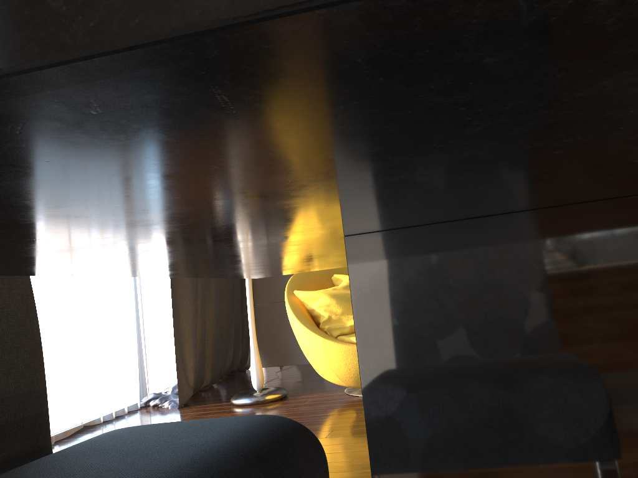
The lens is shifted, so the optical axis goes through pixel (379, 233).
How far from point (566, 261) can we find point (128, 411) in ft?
14.2

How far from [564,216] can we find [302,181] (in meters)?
0.34

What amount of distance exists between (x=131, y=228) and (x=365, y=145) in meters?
0.22

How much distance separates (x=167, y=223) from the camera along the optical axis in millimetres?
383

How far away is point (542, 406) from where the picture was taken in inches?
21.3

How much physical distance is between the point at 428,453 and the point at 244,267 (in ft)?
1.46

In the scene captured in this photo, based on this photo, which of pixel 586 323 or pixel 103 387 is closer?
pixel 586 323

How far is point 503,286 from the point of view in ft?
1.84

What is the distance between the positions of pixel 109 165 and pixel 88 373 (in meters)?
3.96

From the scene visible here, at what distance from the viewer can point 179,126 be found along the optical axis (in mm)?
193

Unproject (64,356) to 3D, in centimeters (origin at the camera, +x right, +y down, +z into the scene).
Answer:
(-194, 76, 337)

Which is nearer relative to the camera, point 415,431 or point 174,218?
point 174,218

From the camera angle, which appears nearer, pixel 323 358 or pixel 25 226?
pixel 25 226

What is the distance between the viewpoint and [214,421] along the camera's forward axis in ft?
2.76

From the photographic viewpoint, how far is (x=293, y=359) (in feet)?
19.5

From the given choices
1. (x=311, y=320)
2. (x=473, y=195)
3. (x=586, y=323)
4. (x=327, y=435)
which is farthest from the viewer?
(x=311, y=320)

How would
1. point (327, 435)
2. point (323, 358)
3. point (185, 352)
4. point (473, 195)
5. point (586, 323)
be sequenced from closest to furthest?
point (473, 195) < point (586, 323) < point (327, 435) < point (323, 358) < point (185, 352)

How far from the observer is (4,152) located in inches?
7.8

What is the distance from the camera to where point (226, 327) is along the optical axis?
5.31 metres

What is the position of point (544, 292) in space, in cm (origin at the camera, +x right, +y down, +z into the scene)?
(17, 6, 55)

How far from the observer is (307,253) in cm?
75

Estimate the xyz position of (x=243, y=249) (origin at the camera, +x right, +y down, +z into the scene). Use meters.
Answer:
(-0.15, 0.02, 0.61)

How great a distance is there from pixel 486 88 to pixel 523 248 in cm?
39
